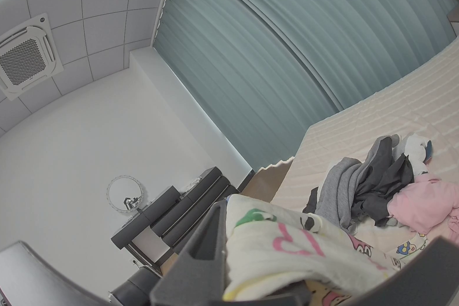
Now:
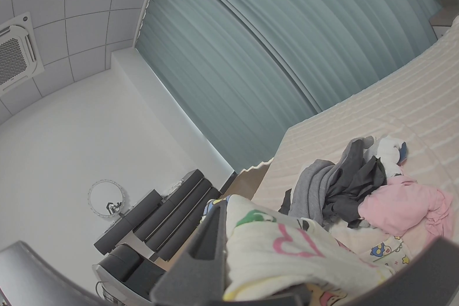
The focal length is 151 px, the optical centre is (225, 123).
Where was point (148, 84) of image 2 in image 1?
[167, 82]
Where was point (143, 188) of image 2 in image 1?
[162, 184]
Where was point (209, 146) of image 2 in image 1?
[227, 144]
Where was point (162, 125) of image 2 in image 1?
[180, 123]
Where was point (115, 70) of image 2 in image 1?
[133, 69]
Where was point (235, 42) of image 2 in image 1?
[255, 39]
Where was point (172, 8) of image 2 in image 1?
[189, 7]
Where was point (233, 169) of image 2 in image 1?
[251, 167]
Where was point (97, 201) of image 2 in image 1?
[115, 196]
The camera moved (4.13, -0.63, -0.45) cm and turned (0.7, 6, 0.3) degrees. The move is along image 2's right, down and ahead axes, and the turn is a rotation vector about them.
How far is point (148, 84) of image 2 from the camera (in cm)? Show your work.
In image 1: (167, 82)
Lens distortion: too large to triangulate
Estimated depth ≈ 219.4 cm
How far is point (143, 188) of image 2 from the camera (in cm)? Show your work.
In image 1: (162, 184)
Lens distortion: too large to triangulate
Estimated depth ≈ 187.7 cm
